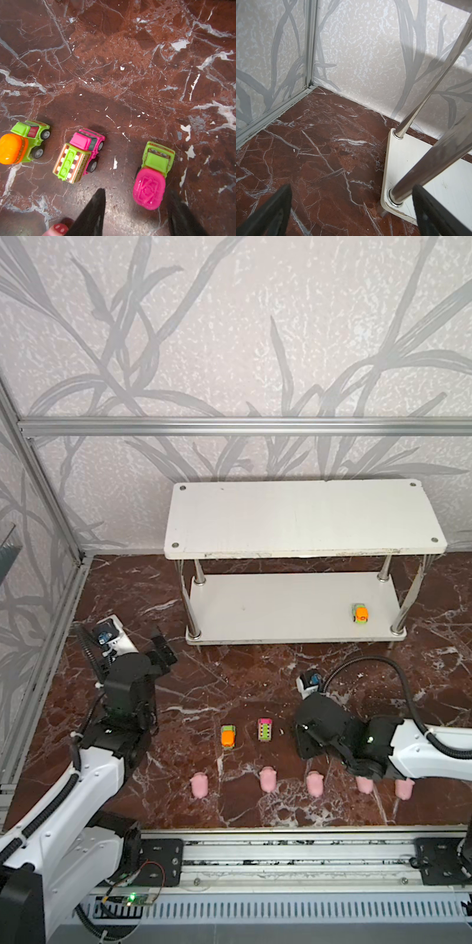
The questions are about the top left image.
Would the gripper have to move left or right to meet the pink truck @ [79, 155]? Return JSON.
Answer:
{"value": "left"}
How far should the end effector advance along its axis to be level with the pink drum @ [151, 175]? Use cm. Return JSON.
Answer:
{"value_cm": 1.9}
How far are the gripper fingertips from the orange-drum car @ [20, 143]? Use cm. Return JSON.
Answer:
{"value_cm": 13.8}
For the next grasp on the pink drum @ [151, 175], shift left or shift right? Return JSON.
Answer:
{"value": "right"}
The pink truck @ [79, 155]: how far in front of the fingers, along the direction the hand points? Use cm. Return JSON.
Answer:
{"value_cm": 3.9}
